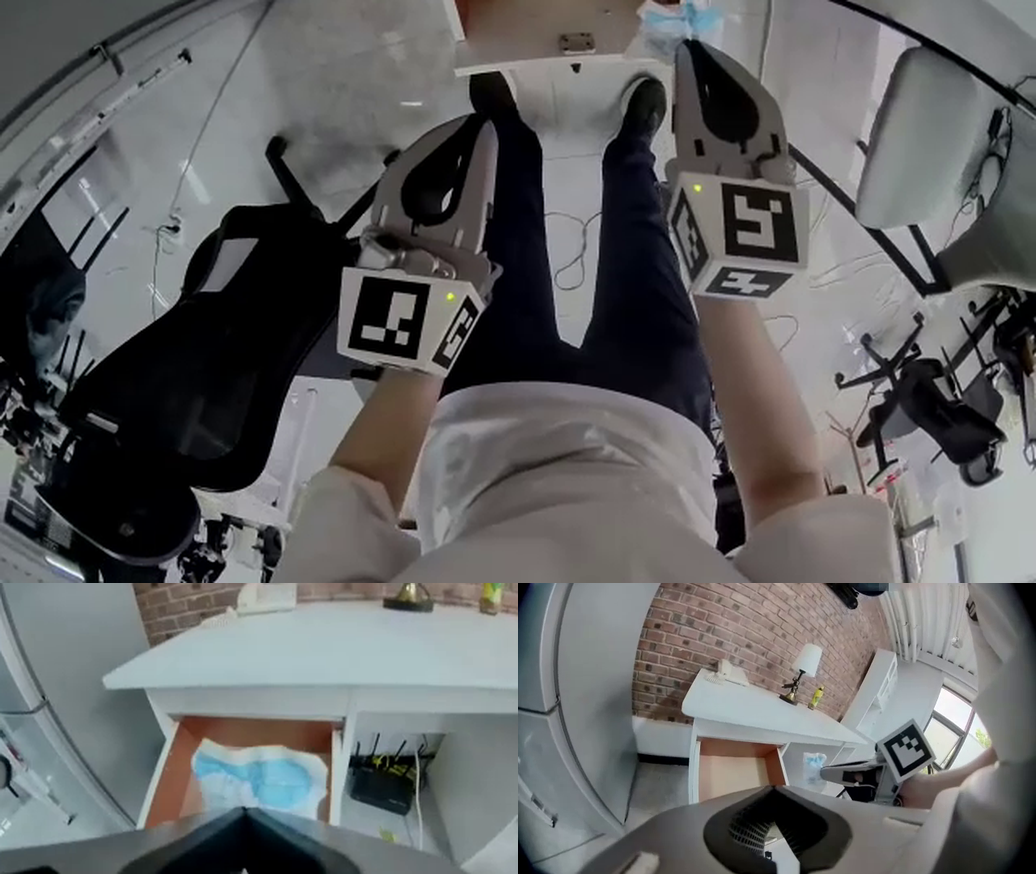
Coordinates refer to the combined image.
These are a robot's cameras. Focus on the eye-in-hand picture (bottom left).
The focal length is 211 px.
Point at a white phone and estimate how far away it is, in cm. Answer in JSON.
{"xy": [265, 598], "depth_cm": 56.8}
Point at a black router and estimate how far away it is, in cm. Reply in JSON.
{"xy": [381, 781], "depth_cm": 81.6}
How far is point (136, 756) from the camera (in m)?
0.762
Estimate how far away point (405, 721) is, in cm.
69.7
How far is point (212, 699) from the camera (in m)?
0.303
